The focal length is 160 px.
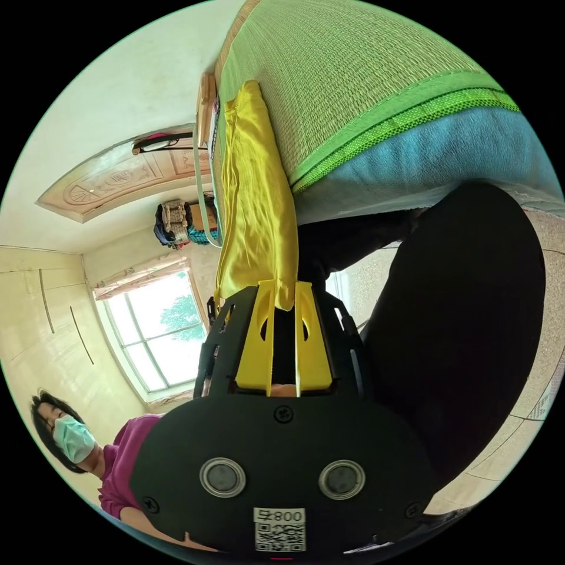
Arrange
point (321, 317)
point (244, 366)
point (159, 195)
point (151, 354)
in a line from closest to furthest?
1. point (244, 366)
2. point (321, 317)
3. point (159, 195)
4. point (151, 354)

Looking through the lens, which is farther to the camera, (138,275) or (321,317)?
(138,275)

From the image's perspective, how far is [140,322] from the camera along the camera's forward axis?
252.0 centimetres

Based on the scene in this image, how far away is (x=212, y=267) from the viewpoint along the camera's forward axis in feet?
9.081

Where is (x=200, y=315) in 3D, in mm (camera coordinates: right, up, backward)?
(-1535, -543, -2868)

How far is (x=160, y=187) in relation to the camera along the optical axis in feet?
4.655

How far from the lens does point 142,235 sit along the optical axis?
2141 mm

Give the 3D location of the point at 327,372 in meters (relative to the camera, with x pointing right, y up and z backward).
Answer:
(0.020, -0.036, -0.063)

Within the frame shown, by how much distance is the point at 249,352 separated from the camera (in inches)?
2.77

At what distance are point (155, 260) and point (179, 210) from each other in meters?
1.079

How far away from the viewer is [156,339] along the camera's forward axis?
2704mm

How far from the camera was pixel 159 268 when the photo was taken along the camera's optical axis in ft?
7.628

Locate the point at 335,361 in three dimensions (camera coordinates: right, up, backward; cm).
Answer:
(2.4, -3.3, -6.7)

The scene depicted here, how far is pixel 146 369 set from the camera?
2.694 metres

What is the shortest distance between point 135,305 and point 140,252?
1.048 metres

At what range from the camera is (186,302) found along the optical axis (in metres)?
2.801

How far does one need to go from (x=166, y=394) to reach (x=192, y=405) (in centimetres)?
439.4

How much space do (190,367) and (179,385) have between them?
599mm

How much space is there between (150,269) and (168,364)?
211.4 cm

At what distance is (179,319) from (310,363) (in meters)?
3.441

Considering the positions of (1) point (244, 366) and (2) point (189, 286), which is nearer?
(1) point (244, 366)

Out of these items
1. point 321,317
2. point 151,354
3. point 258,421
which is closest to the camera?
point 258,421
